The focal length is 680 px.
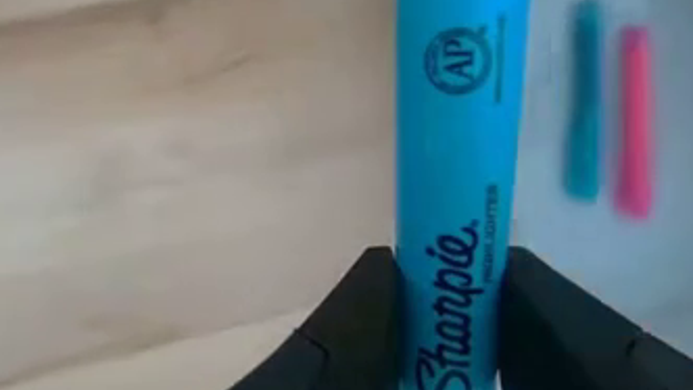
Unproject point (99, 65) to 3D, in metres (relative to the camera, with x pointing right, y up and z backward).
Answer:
(-0.091, 0.048, -0.253)

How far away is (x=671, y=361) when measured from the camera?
66 mm

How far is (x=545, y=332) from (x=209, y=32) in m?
0.210

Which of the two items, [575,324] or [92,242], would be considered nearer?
[575,324]

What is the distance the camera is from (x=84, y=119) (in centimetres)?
25.7

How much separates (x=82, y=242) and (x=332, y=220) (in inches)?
3.86

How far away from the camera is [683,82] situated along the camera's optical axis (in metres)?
0.291

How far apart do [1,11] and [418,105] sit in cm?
21.6

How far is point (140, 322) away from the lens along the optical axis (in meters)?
0.282

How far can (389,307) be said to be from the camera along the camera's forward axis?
83 mm

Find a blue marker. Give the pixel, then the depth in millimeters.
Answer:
(460, 99), 78 millimeters

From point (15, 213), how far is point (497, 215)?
22.8 centimetres

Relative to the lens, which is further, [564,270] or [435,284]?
[564,270]

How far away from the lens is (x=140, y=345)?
284mm

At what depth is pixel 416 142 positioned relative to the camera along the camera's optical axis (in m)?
0.081

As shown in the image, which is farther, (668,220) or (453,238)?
(668,220)

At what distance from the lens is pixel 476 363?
90mm

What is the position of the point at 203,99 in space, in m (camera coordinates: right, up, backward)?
(-0.054, 0.037, -0.262)
